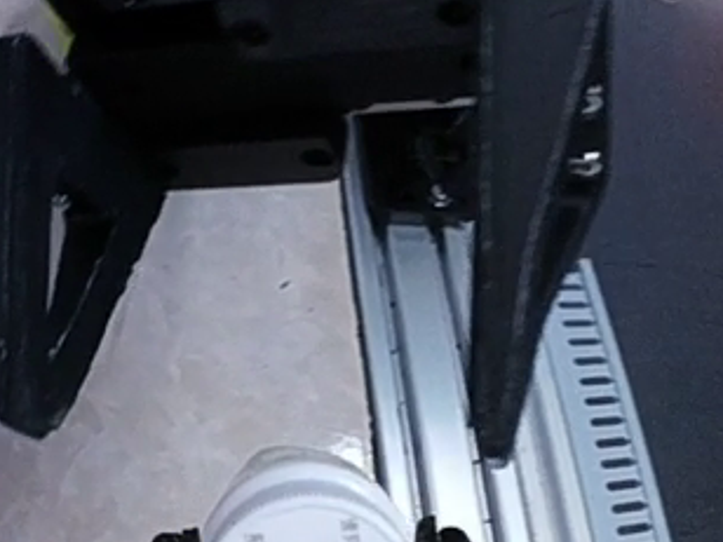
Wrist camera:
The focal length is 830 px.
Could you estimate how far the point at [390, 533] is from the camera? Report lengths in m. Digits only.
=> 0.089
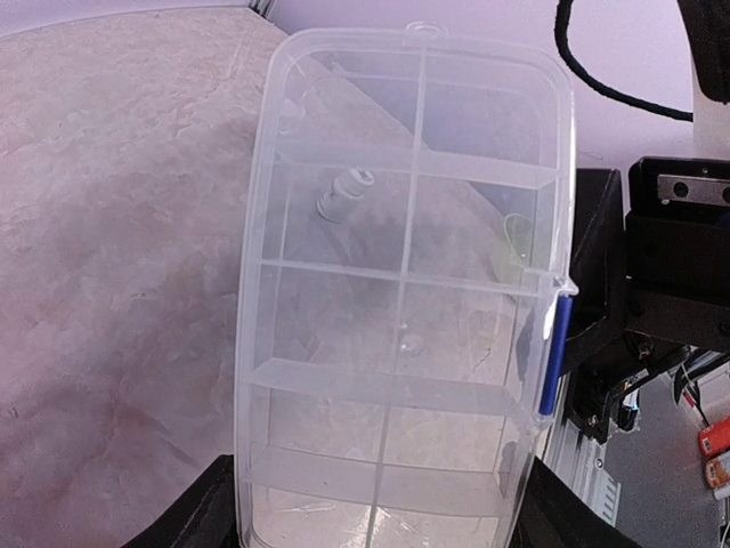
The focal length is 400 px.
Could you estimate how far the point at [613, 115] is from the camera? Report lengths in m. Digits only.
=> 0.465
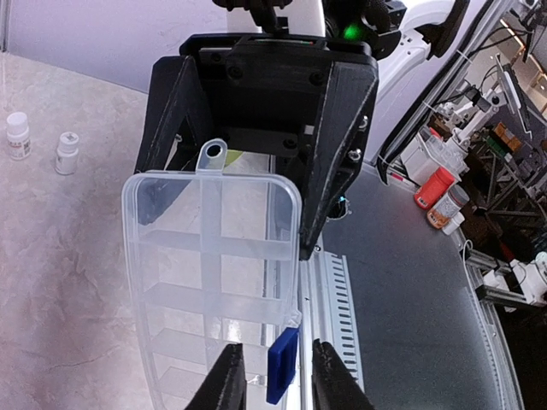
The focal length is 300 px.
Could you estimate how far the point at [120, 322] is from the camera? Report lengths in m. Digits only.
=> 0.249
